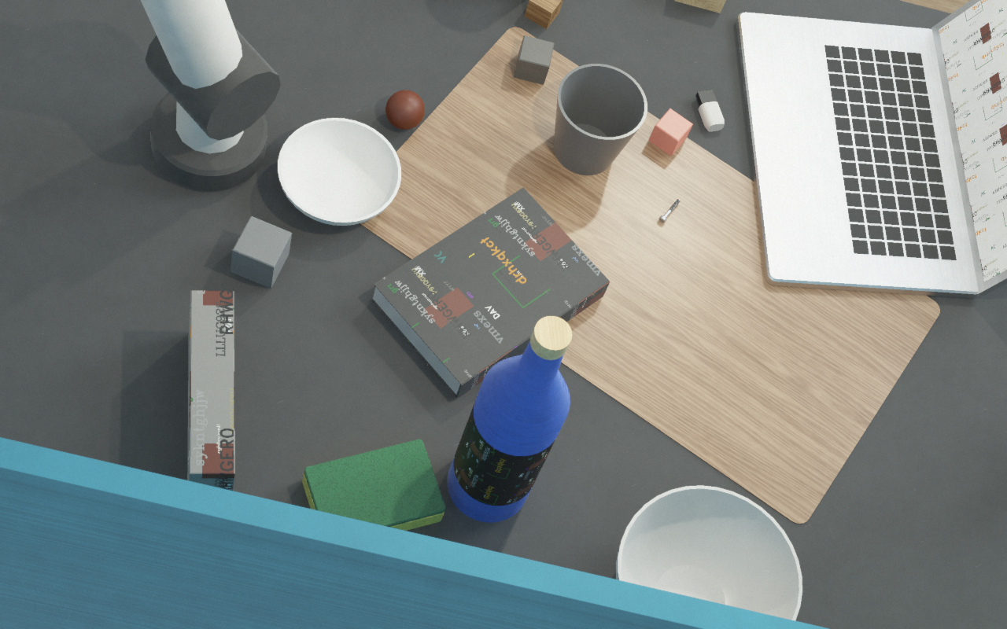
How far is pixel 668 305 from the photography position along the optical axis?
1778mm

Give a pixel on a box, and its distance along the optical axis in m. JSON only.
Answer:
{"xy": [211, 389], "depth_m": 1.557}

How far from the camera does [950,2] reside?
2.966m

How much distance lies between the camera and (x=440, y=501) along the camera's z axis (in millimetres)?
1605

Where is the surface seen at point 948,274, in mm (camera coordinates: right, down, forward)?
(457, -41, 1841)

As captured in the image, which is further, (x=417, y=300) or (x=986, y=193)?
(x=986, y=193)

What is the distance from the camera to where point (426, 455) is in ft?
5.328

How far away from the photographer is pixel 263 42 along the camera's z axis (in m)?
1.844

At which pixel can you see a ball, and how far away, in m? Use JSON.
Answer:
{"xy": [405, 109], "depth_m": 1.789}

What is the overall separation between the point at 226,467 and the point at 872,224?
733 millimetres

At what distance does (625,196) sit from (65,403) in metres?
0.596

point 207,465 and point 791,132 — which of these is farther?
point 791,132

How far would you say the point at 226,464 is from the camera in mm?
1526

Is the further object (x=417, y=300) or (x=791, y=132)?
(x=791, y=132)

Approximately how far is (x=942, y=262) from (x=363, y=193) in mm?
599

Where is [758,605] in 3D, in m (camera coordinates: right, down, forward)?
(0.231, 0.263, 1.622)

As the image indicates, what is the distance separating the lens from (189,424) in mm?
1567

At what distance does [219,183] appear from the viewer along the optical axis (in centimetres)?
173.5

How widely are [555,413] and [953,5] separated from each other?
1755 millimetres
